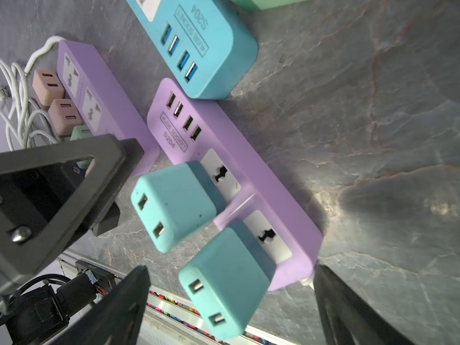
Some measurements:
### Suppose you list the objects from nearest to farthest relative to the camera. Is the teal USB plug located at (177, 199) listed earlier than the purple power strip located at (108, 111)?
yes

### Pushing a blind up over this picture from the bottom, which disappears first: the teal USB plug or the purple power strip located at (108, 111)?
the teal USB plug

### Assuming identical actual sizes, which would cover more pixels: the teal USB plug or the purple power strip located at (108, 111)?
the teal USB plug

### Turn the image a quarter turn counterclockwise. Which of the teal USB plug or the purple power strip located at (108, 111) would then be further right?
the teal USB plug

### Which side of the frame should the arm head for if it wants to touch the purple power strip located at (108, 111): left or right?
left

